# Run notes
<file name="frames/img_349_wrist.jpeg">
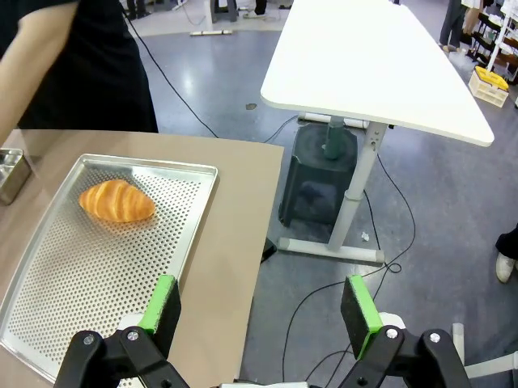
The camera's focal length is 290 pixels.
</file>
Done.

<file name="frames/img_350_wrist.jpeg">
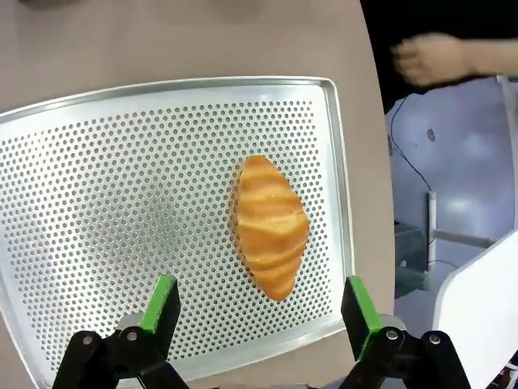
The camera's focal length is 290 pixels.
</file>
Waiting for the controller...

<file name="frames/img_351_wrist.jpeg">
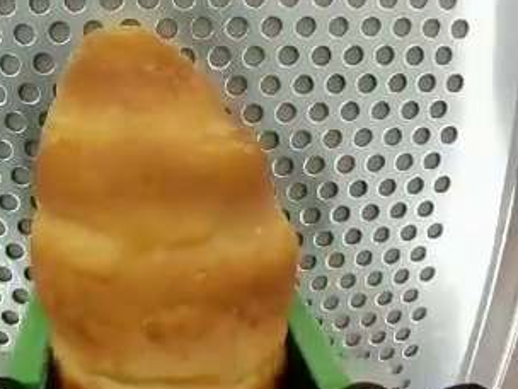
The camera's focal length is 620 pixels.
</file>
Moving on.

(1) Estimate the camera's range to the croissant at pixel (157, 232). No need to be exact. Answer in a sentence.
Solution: The distance between the camera and the croissant at pixel (157, 232) comes out to 10cm.
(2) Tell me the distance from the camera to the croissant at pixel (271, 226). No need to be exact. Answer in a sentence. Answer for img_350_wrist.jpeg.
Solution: The image puts the croissant at pixel (271, 226) at a depth of 25cm.
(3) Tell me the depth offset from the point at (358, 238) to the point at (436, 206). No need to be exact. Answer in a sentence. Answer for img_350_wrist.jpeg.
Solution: Taking the point at (358, 238) as the reference, the point at (436, 206) is farther away by 132cm.
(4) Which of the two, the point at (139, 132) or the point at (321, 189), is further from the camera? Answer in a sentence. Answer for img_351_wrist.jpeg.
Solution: As for the point at (139, 132) and the point at (321, 189), the farther away is the point at (321, 189).
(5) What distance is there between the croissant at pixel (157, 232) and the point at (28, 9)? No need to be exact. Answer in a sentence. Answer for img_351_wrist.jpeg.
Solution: The straight-line distance between the croissant at pixel (157, 232) and the point at (28, 9) is 6cm.
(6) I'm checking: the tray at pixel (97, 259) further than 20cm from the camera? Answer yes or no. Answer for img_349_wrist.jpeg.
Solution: yes
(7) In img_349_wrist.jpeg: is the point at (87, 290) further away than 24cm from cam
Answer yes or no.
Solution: yes
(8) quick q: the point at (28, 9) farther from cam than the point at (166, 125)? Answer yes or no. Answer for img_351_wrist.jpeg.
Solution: yes
